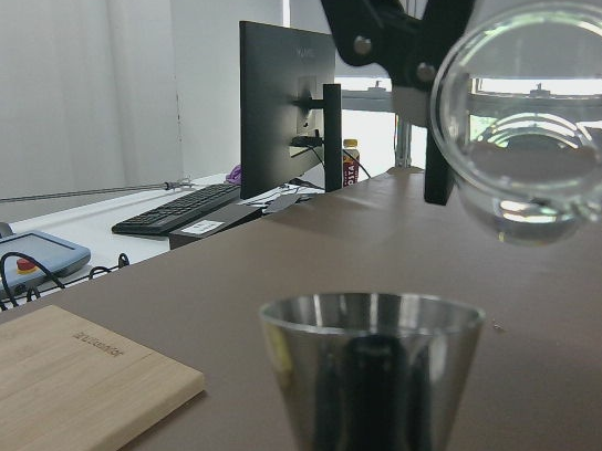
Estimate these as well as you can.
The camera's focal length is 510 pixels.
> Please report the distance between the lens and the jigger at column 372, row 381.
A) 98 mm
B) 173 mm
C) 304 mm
A) 98 mm
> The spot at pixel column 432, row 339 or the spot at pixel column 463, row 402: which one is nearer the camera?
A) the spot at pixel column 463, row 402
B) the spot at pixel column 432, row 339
B) the spot at pixel column 432, row 339
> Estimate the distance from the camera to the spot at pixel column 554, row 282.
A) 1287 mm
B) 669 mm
B) 669 mm
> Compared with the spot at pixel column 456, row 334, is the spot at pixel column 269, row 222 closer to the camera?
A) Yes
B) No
B) No
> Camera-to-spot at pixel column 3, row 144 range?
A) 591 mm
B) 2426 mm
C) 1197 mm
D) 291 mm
B) 2426 mm
